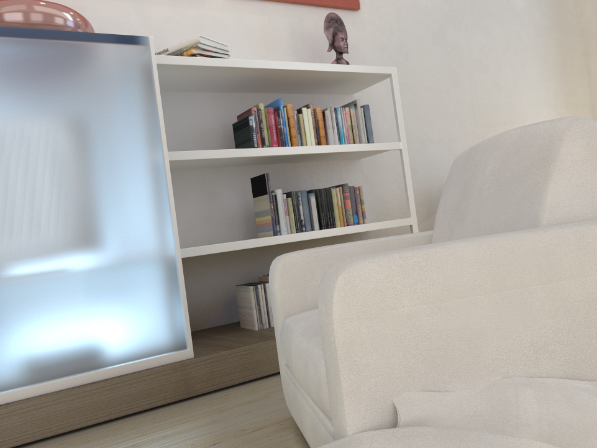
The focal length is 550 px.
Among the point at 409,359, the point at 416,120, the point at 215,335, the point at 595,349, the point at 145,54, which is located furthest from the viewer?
the point at 416,120

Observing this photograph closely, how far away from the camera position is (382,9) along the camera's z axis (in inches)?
156

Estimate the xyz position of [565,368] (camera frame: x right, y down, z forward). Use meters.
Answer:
(0.56, 0.31, 1.17)

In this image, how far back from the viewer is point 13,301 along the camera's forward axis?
203 cm

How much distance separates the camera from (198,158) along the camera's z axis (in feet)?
8.77

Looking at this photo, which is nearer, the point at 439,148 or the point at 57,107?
the point at 57,107

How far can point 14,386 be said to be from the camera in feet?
6.58

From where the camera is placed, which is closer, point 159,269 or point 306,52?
point 159,269

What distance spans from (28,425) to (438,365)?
160 cm

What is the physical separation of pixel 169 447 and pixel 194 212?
1.55 m

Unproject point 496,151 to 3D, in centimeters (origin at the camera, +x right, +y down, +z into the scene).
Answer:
(58, -21, 162)

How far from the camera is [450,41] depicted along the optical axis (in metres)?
4.31

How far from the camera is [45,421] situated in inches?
79.6

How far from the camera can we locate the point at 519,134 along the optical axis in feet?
5.07

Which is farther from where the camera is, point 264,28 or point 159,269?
point 264,28

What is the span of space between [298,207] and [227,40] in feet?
3.73

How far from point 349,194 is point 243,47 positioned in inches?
44.1

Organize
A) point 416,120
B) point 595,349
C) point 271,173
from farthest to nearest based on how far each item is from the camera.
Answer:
point 416,120 > point 271,173 > point 595,349

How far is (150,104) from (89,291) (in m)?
0.82

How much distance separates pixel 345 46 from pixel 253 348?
194cm

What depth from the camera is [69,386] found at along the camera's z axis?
2.10 m

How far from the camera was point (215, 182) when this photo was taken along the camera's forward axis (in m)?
3.20

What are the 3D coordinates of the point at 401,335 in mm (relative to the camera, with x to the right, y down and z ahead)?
(205, 224, 1105)
